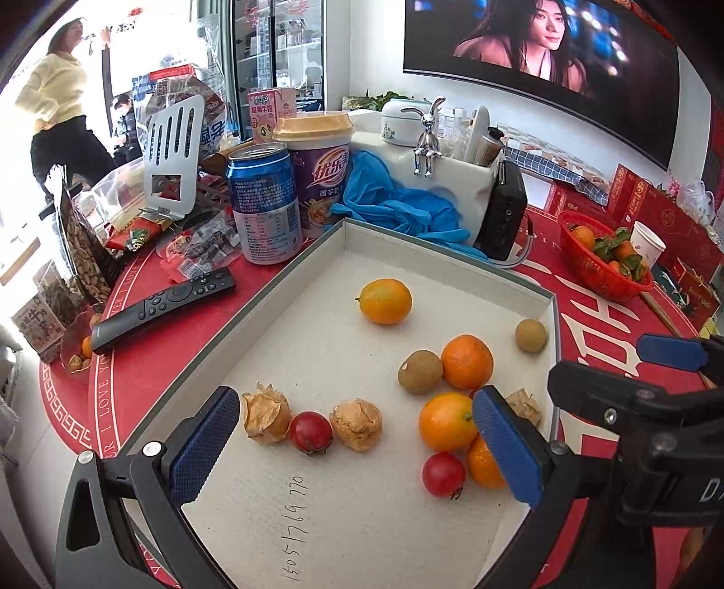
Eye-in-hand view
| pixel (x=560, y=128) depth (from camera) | 106.7 centimetres |
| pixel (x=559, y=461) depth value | 5.2 centimetres |
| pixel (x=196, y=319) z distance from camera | 21.3 centimetres |
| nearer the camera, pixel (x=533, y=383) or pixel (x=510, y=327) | pixel (x=533, y=383) |
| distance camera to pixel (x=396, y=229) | 25.3 centimetres |
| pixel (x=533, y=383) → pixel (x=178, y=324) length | 29.2 centimetres |
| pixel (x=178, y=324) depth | 20.9 centimetres |
